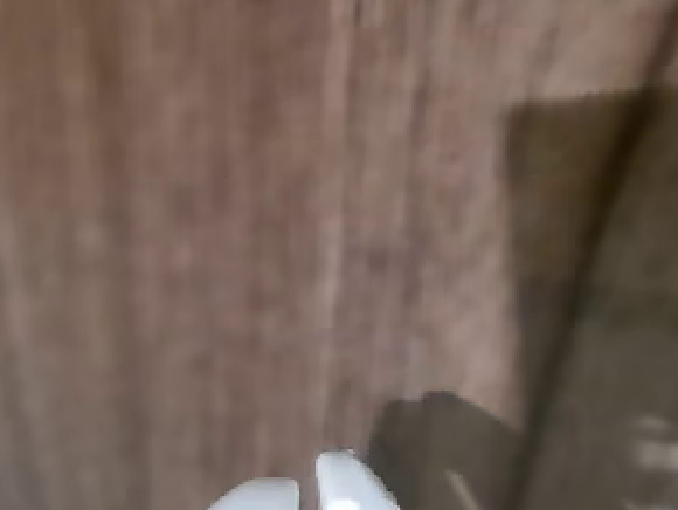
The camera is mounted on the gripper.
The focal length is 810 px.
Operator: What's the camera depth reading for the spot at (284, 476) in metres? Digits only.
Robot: 0.16
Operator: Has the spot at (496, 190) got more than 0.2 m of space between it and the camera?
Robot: no
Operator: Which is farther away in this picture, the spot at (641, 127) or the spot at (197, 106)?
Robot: spot at (197, 106)
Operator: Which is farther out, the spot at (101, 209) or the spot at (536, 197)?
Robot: spot at (101, 209)
